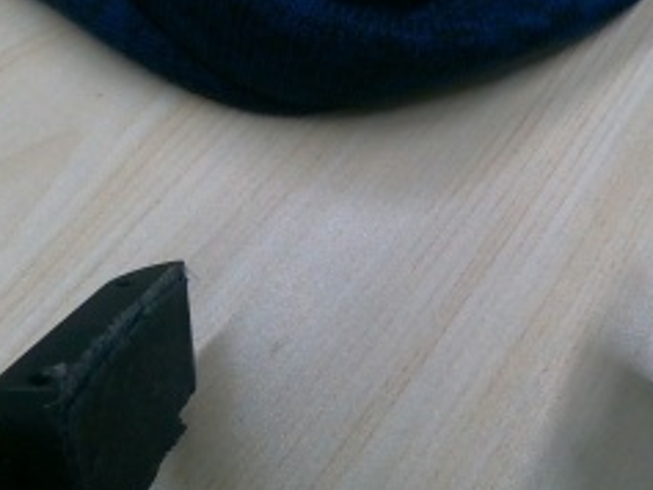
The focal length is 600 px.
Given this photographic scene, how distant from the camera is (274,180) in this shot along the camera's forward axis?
0.13 meters

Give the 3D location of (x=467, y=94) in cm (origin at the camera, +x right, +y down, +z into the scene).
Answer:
(3.2, -3.4, 13.5)

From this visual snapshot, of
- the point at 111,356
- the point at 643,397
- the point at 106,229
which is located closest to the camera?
the point at 111,356

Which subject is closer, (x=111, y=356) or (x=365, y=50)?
(x=111, y=356)

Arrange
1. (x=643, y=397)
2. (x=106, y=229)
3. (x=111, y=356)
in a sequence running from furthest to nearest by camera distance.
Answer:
1. (x=106, y=229)
2. (x=643, y=397)
3. (x=111, y=356)

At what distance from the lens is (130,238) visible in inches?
4.82

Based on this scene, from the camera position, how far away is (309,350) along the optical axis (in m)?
0.11

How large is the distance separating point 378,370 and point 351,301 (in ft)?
0.05

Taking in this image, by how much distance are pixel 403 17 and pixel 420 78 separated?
0.01 meters

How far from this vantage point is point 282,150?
13.1cm

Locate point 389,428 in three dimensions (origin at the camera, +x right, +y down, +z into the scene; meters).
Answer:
(0.011, 0.031, 0.101)

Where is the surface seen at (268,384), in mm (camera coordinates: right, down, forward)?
(-10, 25, 106)

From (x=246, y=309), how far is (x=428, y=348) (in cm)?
3.5

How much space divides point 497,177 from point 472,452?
0.187 ft

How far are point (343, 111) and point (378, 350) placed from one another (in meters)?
0.06

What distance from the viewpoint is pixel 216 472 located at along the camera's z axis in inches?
3.93

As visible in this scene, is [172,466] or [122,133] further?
[122,133]

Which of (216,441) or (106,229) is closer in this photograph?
(216,441)

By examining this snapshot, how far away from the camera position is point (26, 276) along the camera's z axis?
120 millimetres

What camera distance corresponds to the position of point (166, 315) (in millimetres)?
82

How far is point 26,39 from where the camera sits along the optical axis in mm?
151

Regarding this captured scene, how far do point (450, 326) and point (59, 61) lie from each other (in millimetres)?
110

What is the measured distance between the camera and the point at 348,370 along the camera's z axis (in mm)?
107
